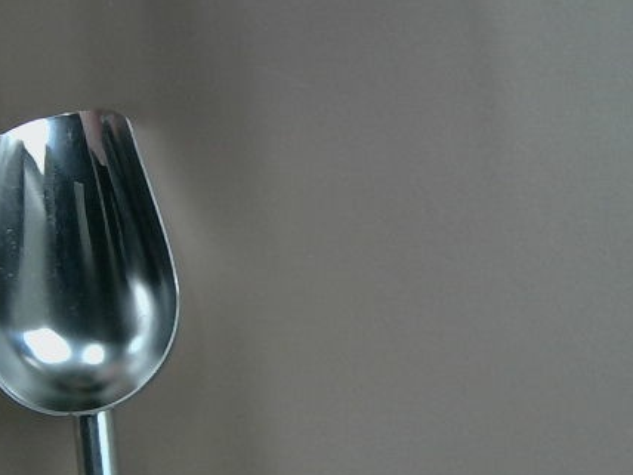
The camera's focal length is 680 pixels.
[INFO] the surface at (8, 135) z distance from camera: 326 millimetres
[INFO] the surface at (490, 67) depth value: 341 millimetres
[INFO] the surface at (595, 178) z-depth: 341 millimetres
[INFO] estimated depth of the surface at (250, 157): 343 millimetres
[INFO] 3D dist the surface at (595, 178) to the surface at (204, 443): 233 millimetres
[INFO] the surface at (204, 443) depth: 345 millimetres
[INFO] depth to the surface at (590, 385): 344 millimetres
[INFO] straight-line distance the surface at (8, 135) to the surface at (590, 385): 310 millimetres
